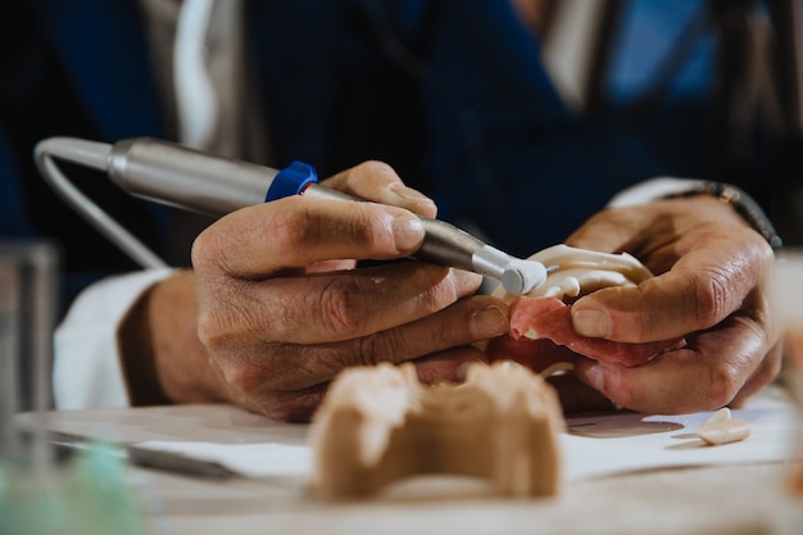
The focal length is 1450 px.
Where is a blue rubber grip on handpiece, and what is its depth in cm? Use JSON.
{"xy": [291, 181], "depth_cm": 47.8}
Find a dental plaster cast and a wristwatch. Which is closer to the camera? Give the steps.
Dental plaster cast: at (436, 431), depth ≈ 38.4 cm
Wristwatch: at (738, 205), depth ≈ 57.9 cm
Comparison: 38.4 < 57.9
Answer: dental plaster cast
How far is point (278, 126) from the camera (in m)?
0.775
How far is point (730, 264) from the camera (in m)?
0.486
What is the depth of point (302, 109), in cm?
78.1
